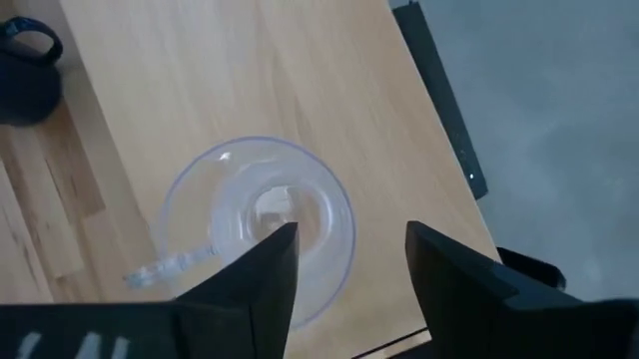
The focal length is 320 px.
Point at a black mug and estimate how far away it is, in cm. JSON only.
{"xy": [30, 75], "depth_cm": 32.0}
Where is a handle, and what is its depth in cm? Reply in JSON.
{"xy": [21, 24], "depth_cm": 29.8}
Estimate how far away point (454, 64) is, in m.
1.161
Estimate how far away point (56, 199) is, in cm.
35.5
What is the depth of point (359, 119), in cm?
20.4
